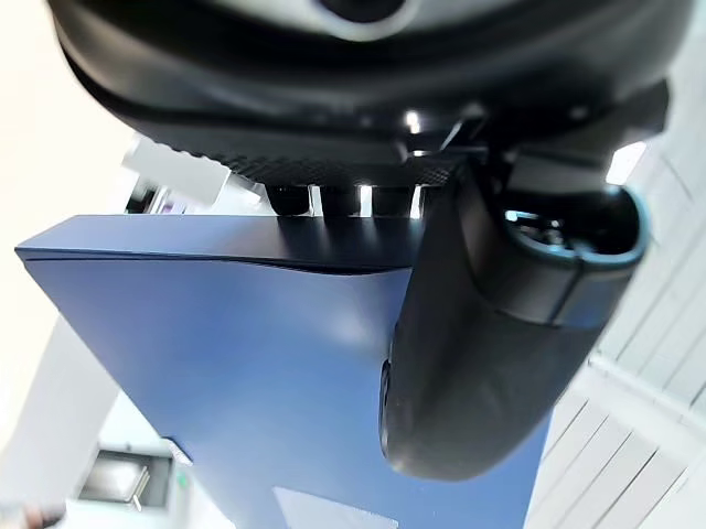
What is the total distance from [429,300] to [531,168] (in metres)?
0.027

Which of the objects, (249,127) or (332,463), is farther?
(332,463)

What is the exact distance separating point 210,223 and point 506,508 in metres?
0.202

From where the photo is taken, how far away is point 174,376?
16.1 cm

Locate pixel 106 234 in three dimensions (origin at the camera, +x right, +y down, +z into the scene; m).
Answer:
(-0.106, -0.019, 0.133)

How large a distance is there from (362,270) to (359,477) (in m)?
0.154

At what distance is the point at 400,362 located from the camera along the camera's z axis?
0.073 meters

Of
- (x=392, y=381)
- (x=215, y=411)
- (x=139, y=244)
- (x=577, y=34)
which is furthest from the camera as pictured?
(x=215, y=411)

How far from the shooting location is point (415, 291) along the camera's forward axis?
0.221 feet

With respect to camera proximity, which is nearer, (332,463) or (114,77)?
(114,77)

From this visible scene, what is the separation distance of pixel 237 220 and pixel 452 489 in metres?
0.177

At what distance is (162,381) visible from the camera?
165 millimetres

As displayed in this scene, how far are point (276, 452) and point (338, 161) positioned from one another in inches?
7.32

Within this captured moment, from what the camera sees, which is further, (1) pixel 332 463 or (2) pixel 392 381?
(1) pixel 332 463

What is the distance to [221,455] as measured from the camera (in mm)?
208

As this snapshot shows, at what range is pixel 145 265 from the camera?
0.125m

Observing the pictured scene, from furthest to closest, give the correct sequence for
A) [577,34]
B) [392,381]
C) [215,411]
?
1. [215,411]
2. [392,381]
3. [577,34]

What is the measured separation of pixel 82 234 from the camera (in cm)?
13.5

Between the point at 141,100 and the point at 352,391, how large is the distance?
122 mm

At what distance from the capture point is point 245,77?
0.047 m

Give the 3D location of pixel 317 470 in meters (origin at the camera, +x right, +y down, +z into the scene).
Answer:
(-0.031, 0.114, 0.198)

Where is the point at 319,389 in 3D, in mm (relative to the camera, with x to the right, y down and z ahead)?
(-22, 49, 148)

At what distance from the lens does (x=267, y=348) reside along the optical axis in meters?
0.137
